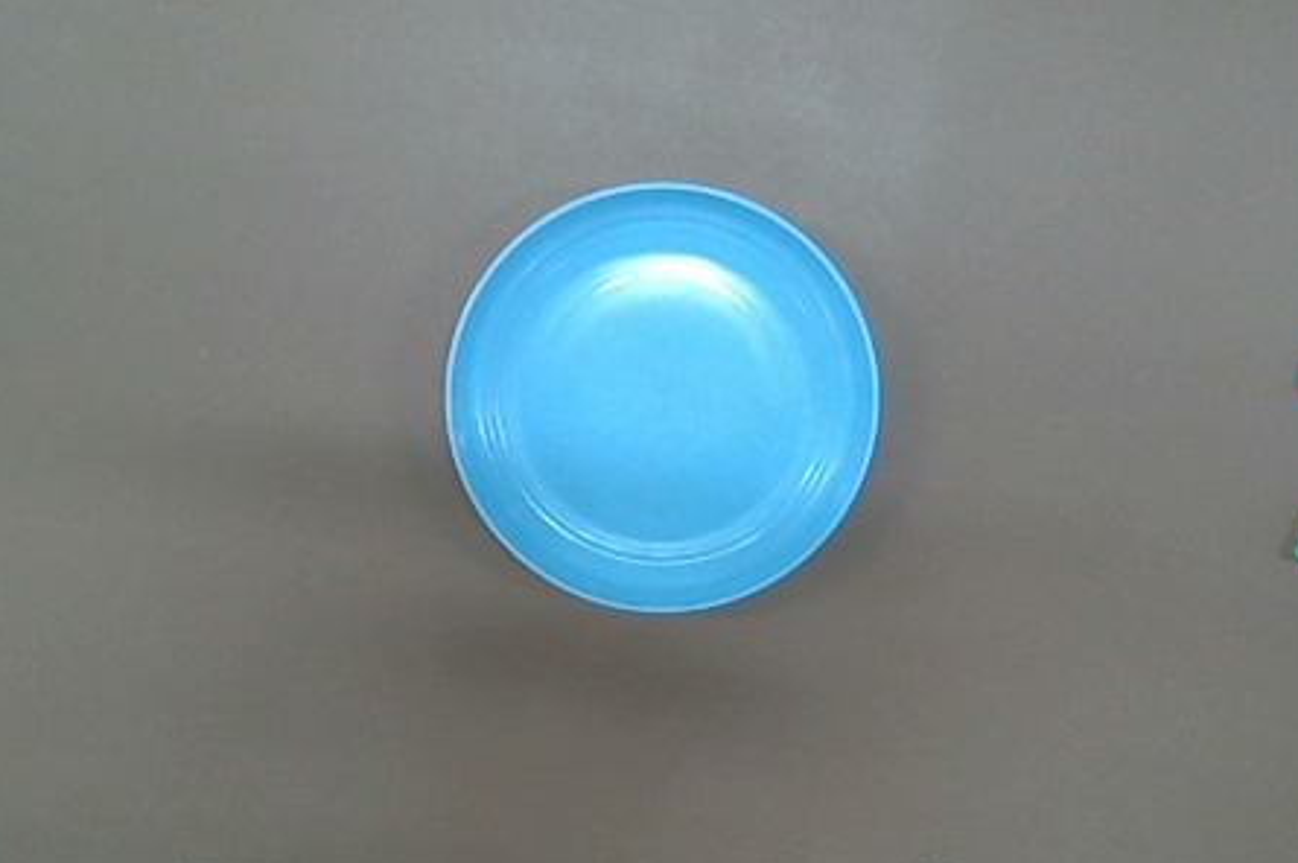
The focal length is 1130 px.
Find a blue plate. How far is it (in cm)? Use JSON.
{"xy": [660, 383], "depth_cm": 53.1}
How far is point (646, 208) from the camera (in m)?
0.508
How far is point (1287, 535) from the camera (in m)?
0.553
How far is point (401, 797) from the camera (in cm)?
57.7
